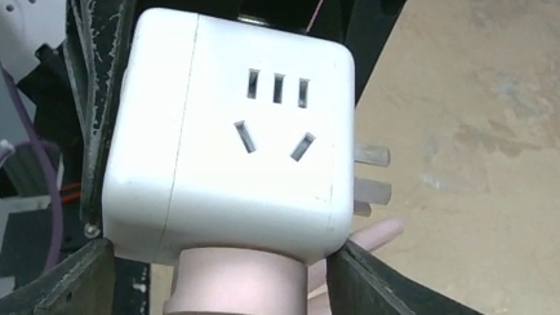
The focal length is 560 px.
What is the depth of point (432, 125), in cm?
53.5
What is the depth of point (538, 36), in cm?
60.7
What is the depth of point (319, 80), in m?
0.14
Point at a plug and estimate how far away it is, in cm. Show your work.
Pixel: (231, 158)
Edges: (110, 155), (352, 200)
Apparent span = sqrt((352 - 110)^2 + (200 - 155)^2) = 246 px
Physical span: about 5.5 cm
Depth = focal length * physical span / apparent span = 560 * 5.5 / 246 = 12.5 cm
